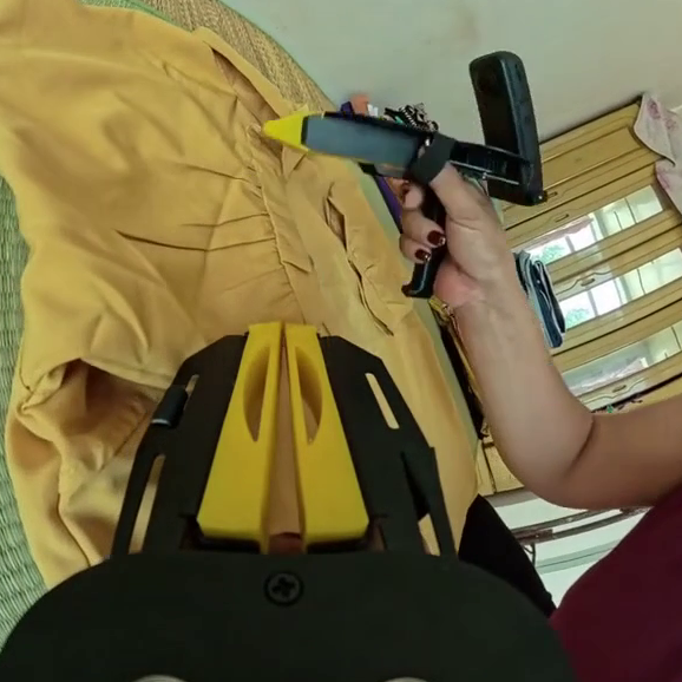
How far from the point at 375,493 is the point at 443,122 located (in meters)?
1.590

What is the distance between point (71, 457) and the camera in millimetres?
84

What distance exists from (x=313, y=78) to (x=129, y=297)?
39.75 inches

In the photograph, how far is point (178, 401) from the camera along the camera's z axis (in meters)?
0.083

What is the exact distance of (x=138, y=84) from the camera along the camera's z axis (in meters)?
0.171

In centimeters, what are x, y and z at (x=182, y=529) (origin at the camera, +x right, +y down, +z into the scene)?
(-3.1, 3.9, 5.6)

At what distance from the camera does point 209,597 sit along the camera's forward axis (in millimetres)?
42

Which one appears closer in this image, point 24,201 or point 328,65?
point 24,201

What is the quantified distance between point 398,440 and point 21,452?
12.4cm

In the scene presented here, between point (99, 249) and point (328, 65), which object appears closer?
point (99, 249)

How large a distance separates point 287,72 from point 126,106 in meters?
0.614

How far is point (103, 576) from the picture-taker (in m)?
0.040

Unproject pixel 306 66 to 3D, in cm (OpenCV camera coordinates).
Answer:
(-6.4, -75.7, 72.7)

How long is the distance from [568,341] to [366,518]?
7.347 ft

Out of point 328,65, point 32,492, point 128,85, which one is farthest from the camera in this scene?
point 328,65

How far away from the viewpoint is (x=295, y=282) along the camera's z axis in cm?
26.6

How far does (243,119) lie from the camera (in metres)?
0.302

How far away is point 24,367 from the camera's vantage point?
8.2 cm

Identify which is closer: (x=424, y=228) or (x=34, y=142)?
(x=34, y=142)

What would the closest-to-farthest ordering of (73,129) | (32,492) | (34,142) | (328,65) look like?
1. (32,492)
2. (34,142)
3. (73,129)
4. (328,65)

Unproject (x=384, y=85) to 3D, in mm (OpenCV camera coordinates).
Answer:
(178, -841, 913)

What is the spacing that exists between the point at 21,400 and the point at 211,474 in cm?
8.5

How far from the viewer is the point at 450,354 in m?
0.899
